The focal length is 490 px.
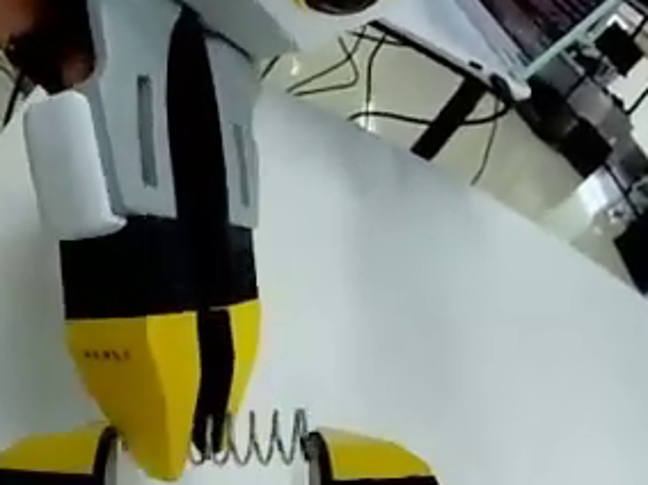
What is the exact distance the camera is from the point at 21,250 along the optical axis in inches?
8.55

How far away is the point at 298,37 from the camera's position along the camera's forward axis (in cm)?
14.3

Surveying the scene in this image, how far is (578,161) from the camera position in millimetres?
4224

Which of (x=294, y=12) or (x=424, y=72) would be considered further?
(x=424, y=72)

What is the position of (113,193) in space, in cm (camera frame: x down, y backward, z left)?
(-1.0, -8.9, 4.1)

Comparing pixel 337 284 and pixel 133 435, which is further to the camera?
pixel 337 284

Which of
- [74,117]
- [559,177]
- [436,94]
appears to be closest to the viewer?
[74,117]

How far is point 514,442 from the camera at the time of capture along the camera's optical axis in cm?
34.0

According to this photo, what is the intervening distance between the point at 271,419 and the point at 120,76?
0.197 meters

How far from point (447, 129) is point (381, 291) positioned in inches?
14.65

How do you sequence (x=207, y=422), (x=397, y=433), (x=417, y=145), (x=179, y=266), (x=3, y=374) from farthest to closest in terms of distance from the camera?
1. (x=417, y=145)
2. (x=397, y=433)
3. (x=3, y=374)
4. (x=207, y=422)
5. (x=179, y=266)

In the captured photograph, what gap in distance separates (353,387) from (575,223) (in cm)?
377.2

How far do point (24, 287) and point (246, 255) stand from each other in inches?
5.47

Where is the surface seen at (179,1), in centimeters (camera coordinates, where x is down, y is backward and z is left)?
(-6.5, -11.3, 3.6)

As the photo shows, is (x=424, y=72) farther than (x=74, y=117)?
Yes

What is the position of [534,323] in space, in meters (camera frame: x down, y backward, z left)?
(0.083, -0.468, -0.223)

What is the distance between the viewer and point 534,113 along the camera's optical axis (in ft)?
13.607

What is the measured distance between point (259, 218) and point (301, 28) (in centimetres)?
20.8

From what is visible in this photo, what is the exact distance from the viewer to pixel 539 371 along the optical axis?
1.379 feet

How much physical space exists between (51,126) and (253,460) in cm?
19.3

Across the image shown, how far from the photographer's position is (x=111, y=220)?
88 millimetres

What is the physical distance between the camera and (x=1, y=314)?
0.191 meters

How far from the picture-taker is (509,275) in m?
0.497
